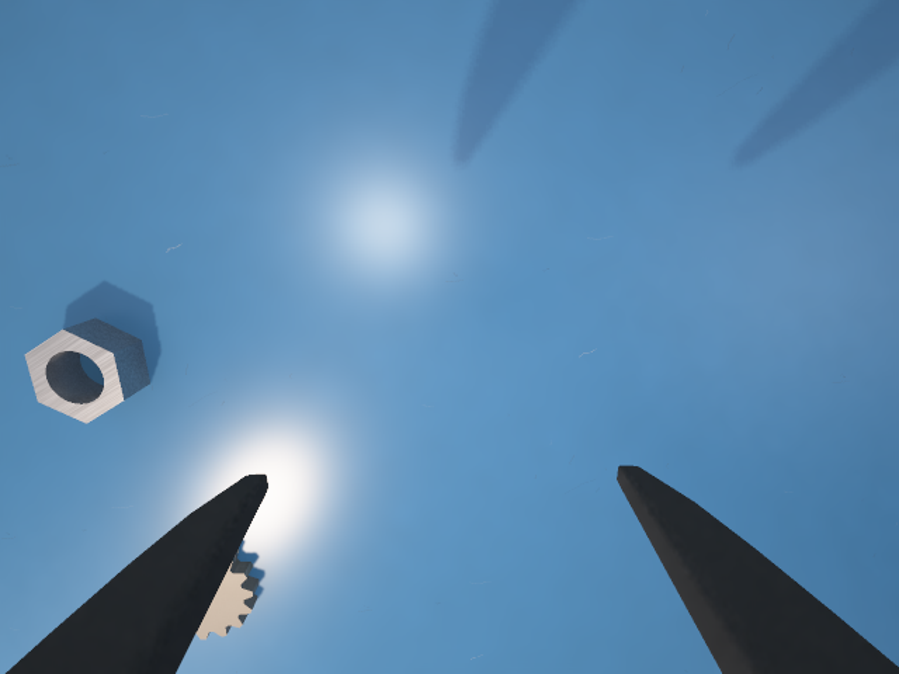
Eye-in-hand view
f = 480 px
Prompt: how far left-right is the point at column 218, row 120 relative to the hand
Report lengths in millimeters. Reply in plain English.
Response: Relative to the jaws, the side-to-side position of the point at column 218, row 120 is 77 mm left.

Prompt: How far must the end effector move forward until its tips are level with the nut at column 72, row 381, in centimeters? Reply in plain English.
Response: In the gripper's forward direction, the gap from the tips to the nut at column 72, row 381 measures 7.7 cm.

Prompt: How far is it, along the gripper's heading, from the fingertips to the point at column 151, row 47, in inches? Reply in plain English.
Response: Moving straight along its axis, the tool tip reaches the level of the point at column 151, row 47 after 3.5 in.

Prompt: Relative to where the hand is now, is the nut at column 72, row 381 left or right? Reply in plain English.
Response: To reach the nut at column 72, row 381, the hand has to go left.

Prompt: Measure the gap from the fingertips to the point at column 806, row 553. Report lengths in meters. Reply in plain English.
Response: The point at column 806, row 553 sits 0.208 m from the gripper's fingertips.

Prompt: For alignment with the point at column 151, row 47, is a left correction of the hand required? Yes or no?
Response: yes

